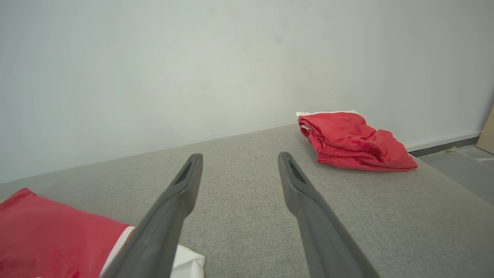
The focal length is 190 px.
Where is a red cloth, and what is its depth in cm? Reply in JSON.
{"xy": [352, 147], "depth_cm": 27.5}
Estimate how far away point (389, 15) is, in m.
0.553
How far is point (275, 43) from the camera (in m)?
0.558
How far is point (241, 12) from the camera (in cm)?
51.7
